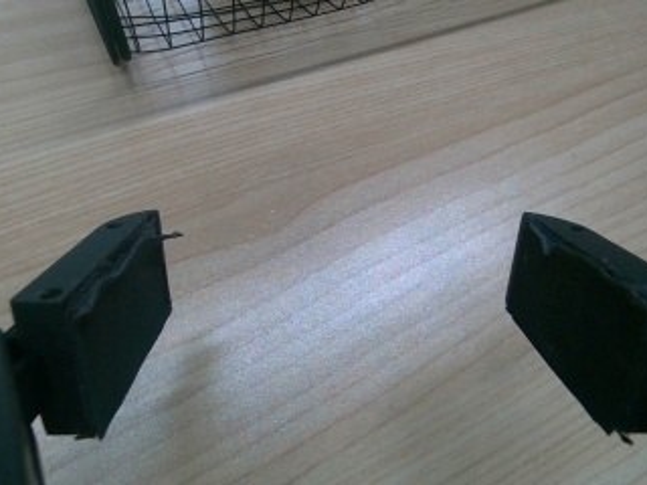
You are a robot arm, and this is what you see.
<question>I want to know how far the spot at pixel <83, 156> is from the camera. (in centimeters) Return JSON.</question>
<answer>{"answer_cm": 15.3}</answer>
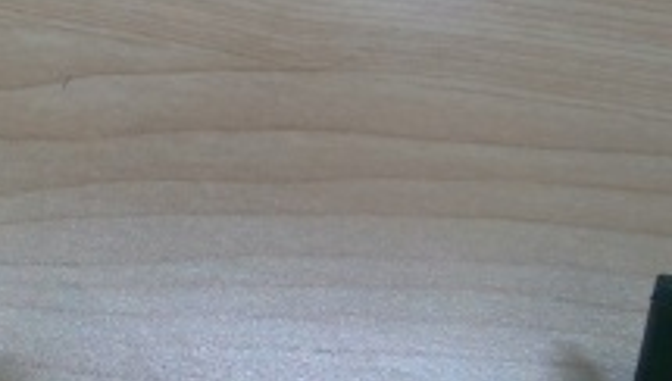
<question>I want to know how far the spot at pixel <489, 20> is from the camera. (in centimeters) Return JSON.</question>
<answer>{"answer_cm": 14.4}</answer>
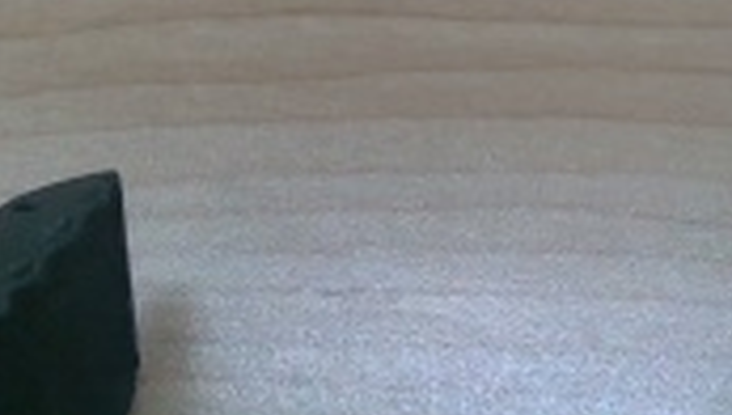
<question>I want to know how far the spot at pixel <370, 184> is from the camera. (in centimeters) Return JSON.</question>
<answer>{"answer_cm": 11.8}</answer>
